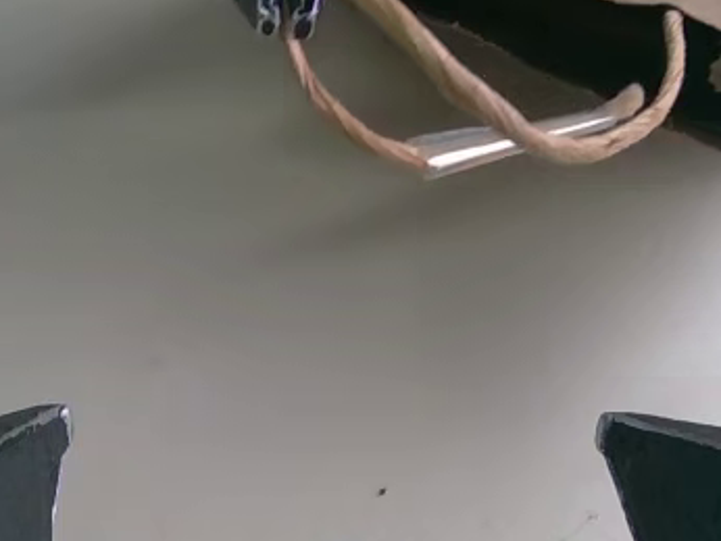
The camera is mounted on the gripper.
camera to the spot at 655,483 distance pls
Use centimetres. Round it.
Close to 9 centimetres.
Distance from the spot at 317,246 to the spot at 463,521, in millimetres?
84 millimetres
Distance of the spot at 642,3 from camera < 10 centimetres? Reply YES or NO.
NO
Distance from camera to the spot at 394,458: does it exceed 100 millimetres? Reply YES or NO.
YES
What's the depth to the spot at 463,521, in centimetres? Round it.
About 18 centimetres.
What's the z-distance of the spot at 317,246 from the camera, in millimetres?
Its depth is about 228 millimetres.
